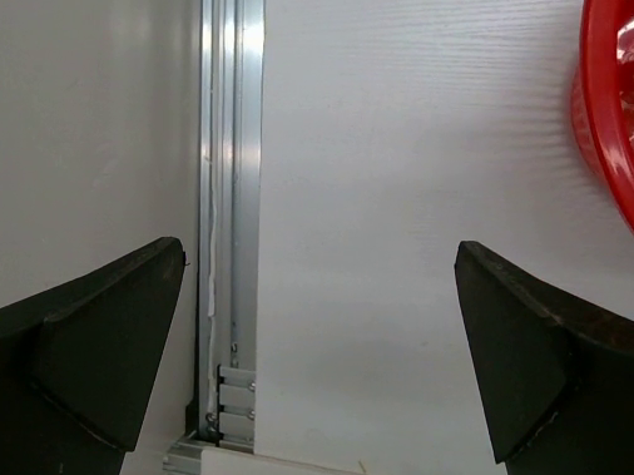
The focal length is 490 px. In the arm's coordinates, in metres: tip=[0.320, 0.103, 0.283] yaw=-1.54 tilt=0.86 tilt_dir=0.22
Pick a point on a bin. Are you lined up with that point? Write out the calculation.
Bin: pixel (594, 140)
Going straight down, the gripper lands at: (398, 202)
Error right in the image ≈ 0.092 m
Error up in the image ≈ 0.036 m
Image right, in the arm's axes = (cos(yaw), sin(yaw)) = (cos(-1.54), sin(-1.54)) = (0.031, -1.000)
Image up, in the arm's axes = (-sin(yaw), cos(yaw)) = (1.000, 0.031)
Move = error right × image right + error up × image up = 0.092 × (0.031, -1.000) + 0.036 × (1.000, 0.031) = (0.039, -0.091) m
New position = tip + move = (0.320, 0.103) + (0.039, -0.091) = (0.359, 0.012) m
Length of the move = √(0.039² + (-0.091)²) = 0.099 m
Lined up (within 0.02 m)? 0.099 ≥ 0.02, so no
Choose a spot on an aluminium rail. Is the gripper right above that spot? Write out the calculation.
Aluminium rail: pixel (233, 140)
Going straight down, the gripper lands at: (398, 202)
Error right in the image ≈ -0.159 m
Error up in the image ≈ 0.055 m
Image right, in the arm's axes = (cos(yaw), sin(yaw)) = (cos(-1.54), sin(-1.54)) = (0.031, -1.000)
Image up, in the arm's axes = (-sin(yaw), cos(yaw)) = (1.000, 0.031)
Move = error right × image right + error up × image up = -0.159 × (0.031, -1.000) + 0.055 × (1.000, 0.031) = (0.050, 0.161) m
New position = tip + move = (0.320, 0.103) + (0.050, 0.161) = (0.370, 0.264) m
Length of the move = √(0.050² + 0.161²) = 0.169 m
Lined up (within 0.02 m)? 0.169 ≥ 0.02, so no
